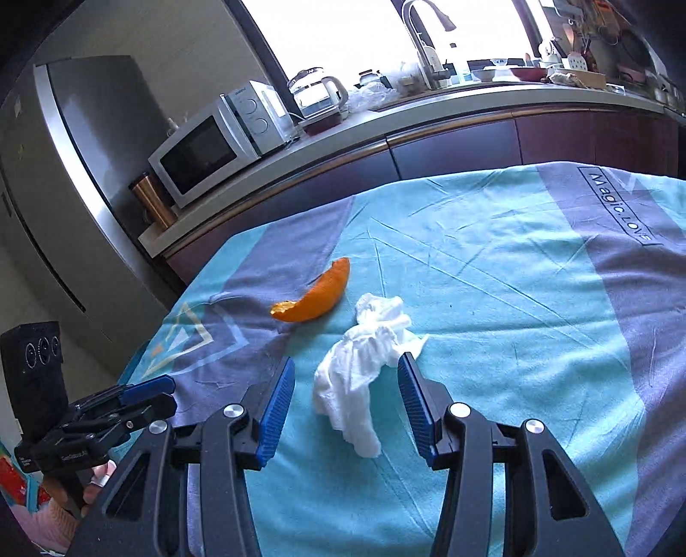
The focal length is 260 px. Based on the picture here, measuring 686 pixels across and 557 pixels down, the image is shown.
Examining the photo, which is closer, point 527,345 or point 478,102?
point 527,345

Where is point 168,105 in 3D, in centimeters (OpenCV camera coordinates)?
(-79.5, -86.1, 74.2)

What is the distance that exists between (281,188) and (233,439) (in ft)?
1.900

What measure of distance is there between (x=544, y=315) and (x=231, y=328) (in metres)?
0.283

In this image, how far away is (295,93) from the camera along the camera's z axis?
732 mm

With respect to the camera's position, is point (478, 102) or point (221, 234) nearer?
point (478, 102)

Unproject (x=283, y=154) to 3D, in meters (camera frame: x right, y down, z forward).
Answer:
(-0.144, -0.333, 0.540)

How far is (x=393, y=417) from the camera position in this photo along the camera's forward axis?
5.34 inches

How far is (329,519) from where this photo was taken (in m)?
0.102

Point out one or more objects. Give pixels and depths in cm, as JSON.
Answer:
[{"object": "cloth-covered bench", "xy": [515, 274], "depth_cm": 16.4}, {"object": "orange peel", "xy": [315, 300], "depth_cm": 20.5}, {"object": "crumpled tissue", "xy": [365, 386], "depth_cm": 12.2}]

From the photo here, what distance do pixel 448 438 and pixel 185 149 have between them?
92.5 centimetres

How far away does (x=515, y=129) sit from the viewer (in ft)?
1.438

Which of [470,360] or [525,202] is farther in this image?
[525,202]

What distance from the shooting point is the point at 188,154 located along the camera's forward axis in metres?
0.636

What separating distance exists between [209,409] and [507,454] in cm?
22.0

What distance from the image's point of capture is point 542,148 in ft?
1.495

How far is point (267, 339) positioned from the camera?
0.224 metres

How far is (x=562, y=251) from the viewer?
0.505ft
